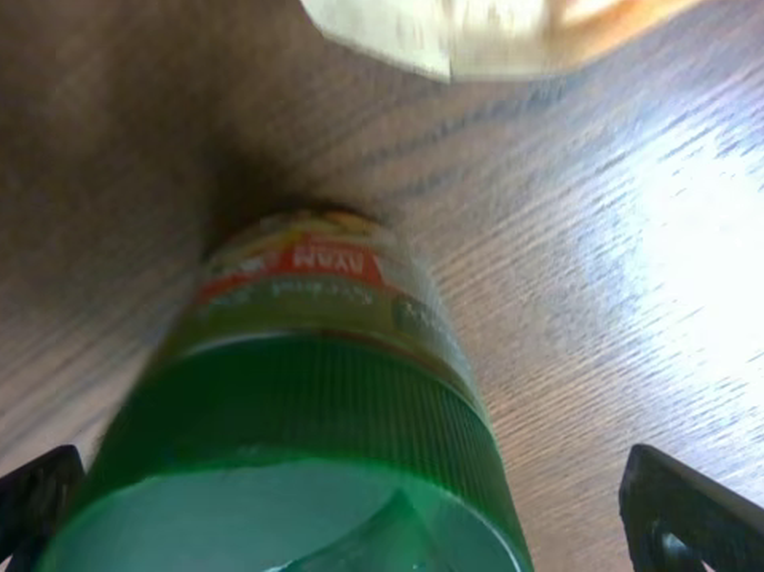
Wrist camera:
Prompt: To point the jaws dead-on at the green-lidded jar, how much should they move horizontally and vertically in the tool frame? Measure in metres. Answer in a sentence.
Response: It needs 0.006 m left and 0.032 m up.

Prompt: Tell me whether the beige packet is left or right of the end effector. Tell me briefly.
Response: From what I can see, right.

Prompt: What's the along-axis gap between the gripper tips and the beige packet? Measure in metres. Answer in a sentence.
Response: I'd say 0.019 m.

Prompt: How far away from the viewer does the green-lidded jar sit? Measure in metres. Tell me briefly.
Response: Maybe 0.054 m.

